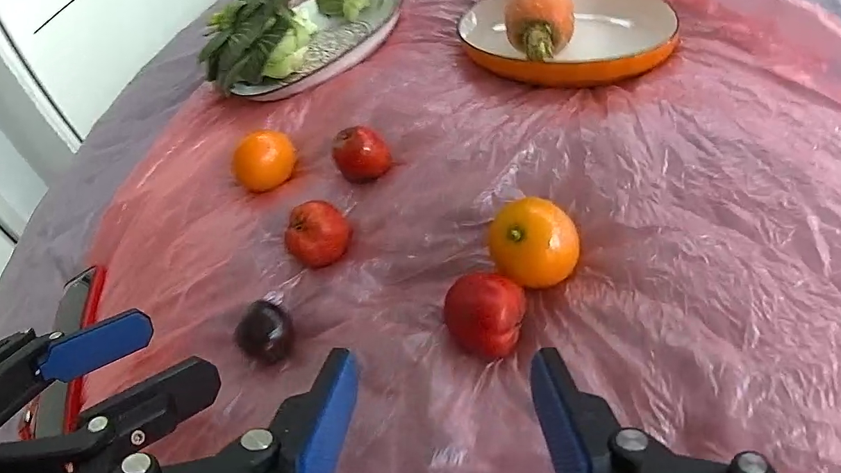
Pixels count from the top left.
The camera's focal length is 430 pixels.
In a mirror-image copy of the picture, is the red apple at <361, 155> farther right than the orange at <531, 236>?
yes
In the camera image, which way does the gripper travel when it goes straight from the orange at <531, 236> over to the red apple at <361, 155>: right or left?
left
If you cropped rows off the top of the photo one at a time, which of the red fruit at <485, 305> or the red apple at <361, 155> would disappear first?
the red apple
